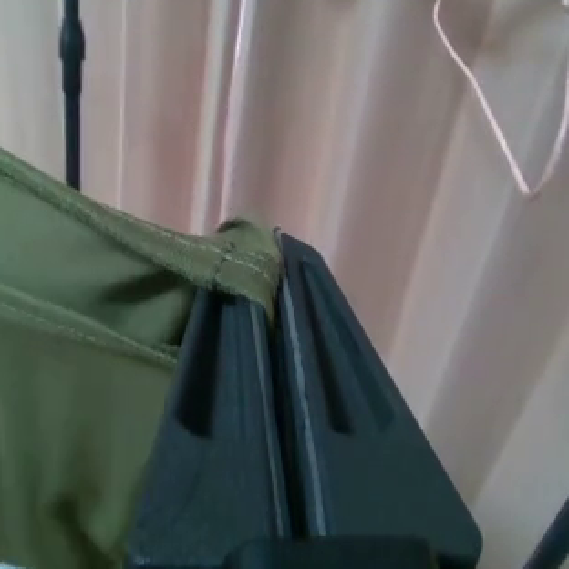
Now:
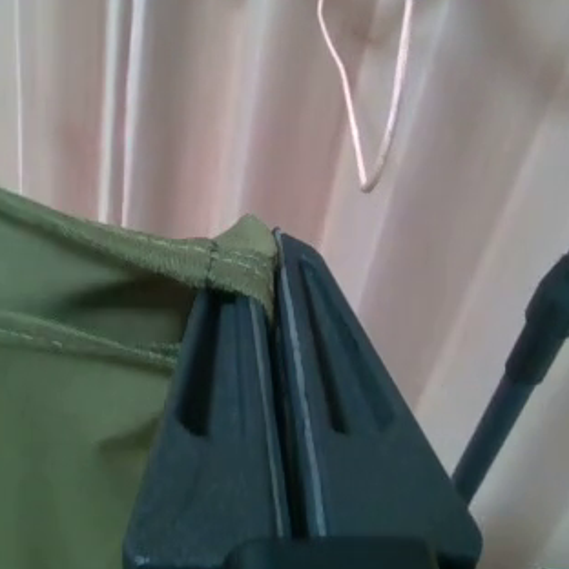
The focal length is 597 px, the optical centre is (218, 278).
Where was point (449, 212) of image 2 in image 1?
[563, 219]
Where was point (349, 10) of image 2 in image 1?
[462, 15]
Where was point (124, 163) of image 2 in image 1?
[223, 165]
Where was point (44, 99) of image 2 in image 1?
[146, 102]
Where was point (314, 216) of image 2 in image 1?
[418, 218]
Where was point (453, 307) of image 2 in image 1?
[561, 316]
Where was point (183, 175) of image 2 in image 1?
[281, 178]
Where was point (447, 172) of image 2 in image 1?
[563, 178]
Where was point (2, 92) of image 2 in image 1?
[104, 95]
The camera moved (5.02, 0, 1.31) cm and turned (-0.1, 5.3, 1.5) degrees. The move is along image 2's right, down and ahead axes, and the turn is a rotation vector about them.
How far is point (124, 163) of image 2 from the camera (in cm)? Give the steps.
Match in image 1: (223, 165)
Lens distortion: small
Corrected for the turn = (223, 165) rotated by (0.1, -5.3, -1.5) degrees = (165, 164)
Shift in x = 165 - 124 = 41 px
Pixels from centre = 165 - 218 = -53 px
Depth = (focal length * move right - pixels from centre * move ahead) / shift = (597 * 5.02 - (-53) * 1.31) / 41 = (2996.94 - (-69.43)) / 41 = 3066.37 / 41 = 74.8 cm
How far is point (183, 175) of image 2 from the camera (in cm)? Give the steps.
Match in image 1: (281, 178)
Lens distortion: small
Corrected for the turn = (281, 178) rotated by (0.1, -5.3, -1.5) degrees = (223, 177)
Shift in x = 223 - 183 = 40 px
Pixels from centre = 223 - 218 = 5 px
Depth = (focal length * move right - pixels from centre * move ahead) / shift = (597 * 5.02 - 5 * 1.31) / 40 = (2996.94 - 6.55) / 40 = 2990.39 / 40 = 74.8 cm
